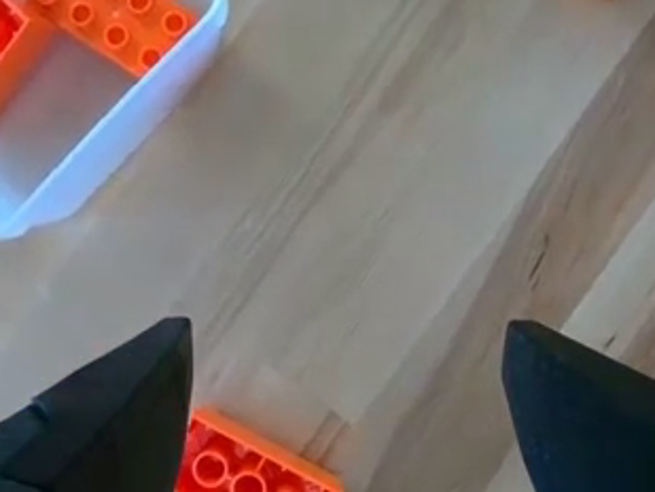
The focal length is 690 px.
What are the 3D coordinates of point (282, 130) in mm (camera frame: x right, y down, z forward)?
(-19, -47, 281)

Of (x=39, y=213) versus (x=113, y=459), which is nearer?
(x=113, y=459)

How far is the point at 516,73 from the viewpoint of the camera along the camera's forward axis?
0.937 ft

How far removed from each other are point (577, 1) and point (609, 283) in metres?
0.117

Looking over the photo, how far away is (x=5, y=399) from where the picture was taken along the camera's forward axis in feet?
0.897

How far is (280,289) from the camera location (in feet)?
0.915

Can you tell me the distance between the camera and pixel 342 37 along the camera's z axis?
11.16 inches

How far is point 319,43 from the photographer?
283 millimetres

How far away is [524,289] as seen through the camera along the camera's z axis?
282 mm

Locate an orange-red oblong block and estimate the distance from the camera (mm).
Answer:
(257, 486), 258 mm

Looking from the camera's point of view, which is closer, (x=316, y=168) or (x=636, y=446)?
(x=636, y=446)

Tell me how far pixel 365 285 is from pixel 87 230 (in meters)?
0.116

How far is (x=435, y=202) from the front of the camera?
0.282m

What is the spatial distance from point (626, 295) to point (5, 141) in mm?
262

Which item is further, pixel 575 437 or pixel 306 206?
pixel 306 206

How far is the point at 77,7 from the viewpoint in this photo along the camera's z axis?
0.849ft

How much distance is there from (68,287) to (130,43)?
10.1 centimetres

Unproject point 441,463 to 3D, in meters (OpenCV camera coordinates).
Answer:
(0.045, 0.087, 0.279)
